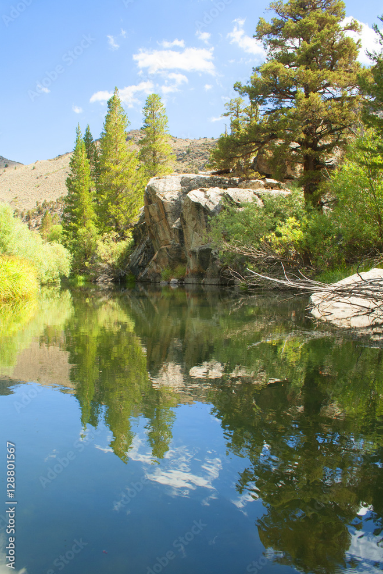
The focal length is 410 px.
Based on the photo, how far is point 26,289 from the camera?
18.1 meters

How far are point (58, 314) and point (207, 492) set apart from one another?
461 inches

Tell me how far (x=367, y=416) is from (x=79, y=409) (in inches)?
128

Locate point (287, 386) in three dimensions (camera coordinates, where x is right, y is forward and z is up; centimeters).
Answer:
(128, 542, -133)

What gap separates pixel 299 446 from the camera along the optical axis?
3.63 m

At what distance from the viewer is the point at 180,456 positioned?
359cm

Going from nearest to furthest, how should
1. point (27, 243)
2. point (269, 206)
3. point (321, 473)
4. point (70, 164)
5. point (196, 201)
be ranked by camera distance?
point (321, 473)
point (269, 206)
point (27, 243)
point (196, 201)
point (70, 164)

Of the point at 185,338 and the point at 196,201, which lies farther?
the point at 196,201

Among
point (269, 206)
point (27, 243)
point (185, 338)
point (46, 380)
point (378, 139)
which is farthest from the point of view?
point (27, 243)

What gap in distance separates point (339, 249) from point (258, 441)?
539 inches

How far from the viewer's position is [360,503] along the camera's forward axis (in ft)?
9.27

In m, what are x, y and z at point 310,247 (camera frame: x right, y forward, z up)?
(4.95, 16.83, 1.64)

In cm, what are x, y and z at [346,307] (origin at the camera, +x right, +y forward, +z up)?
(386, 1007, -52)

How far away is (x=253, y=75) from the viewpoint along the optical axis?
67.3 ft

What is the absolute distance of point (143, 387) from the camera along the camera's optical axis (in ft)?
18.1

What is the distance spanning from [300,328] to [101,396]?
6.03m

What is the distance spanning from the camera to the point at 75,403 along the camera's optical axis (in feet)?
16.3

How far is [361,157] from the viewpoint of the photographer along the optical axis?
12794 mm

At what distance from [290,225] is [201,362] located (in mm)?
11788

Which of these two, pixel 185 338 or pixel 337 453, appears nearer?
pixel 337 453

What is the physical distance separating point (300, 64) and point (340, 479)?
72.3 ft

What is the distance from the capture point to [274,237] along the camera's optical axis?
17686mm
